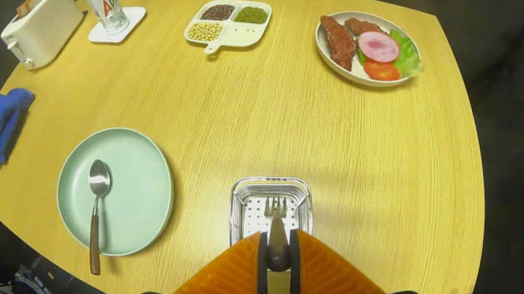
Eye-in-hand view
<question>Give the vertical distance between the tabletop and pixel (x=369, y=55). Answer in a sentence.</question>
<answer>It's 27 millimetres up.</answer>
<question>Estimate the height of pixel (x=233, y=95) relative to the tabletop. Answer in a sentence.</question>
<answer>It's 0 millimetres up.</answer>
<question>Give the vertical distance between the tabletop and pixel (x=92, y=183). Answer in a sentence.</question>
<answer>It's 19 millimetres up.</answer>
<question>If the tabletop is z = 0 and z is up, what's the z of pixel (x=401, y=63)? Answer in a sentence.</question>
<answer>Its height is 28 millimetres.</answer>
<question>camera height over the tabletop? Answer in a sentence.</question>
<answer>The camera is at 326 millimetres.</answer>
